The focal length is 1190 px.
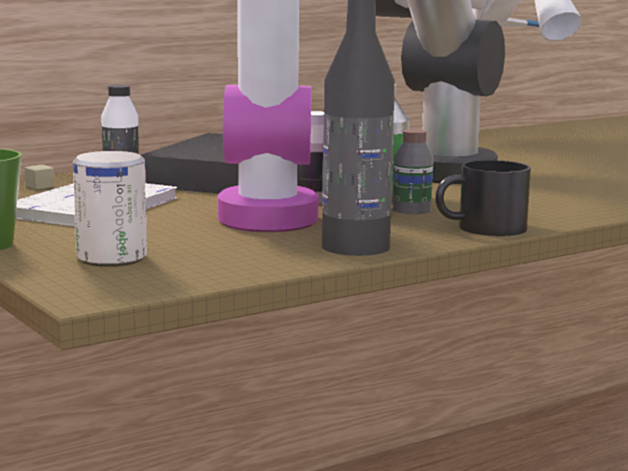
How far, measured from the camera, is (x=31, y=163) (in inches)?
74.92

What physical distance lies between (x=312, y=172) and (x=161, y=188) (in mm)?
200

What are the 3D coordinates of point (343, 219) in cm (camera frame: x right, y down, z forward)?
(3.2, -1.8, 128.6)

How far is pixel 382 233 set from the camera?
1.30m

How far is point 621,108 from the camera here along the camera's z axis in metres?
2.67

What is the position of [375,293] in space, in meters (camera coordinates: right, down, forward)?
(0.122, 0.116, 2.369)

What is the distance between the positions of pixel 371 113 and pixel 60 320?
0.40m

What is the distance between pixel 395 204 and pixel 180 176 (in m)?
0.31

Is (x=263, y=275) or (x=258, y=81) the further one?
(x=258, y=81)

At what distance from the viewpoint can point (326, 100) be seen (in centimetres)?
127.7

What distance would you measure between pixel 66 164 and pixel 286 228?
670mm

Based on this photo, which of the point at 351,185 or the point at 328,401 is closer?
the point at 351,185

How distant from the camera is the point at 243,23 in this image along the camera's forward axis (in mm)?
1360

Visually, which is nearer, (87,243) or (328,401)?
(87,243)

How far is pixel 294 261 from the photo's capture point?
1267 millimetres

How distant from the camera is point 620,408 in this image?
8.915 feet

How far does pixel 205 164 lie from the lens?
1.59 metres
